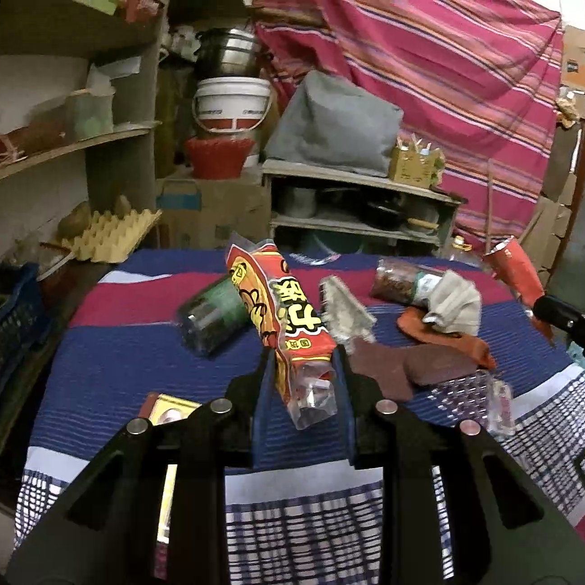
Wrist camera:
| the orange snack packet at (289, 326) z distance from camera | 5in |
